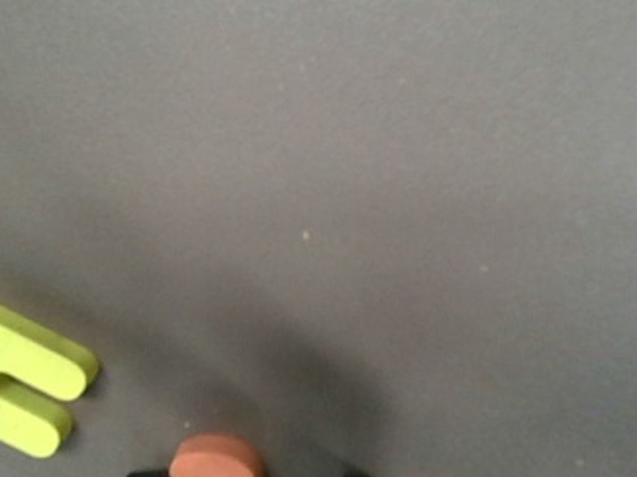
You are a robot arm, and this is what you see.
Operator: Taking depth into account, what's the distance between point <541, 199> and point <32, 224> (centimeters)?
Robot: 9.7 centimetres.
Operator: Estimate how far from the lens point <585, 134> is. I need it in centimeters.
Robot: 13.6 centimetres.
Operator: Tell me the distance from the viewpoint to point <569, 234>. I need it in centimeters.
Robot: 14.0 centimetres.
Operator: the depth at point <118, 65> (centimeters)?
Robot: 13.9 centimetres.
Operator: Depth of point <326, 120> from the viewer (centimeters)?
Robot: 13.9 centimetres.
